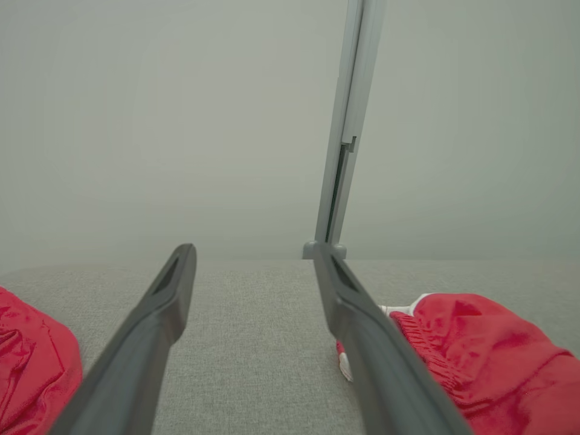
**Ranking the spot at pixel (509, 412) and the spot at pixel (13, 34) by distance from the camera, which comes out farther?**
The spot at pixel (13, 34).

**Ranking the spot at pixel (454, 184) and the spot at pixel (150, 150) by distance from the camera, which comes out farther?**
The spot at pixel (454, 184).

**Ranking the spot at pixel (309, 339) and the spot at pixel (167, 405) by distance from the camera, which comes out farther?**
The spot at pixel (309, 339).

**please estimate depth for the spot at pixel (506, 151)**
73.5cm.

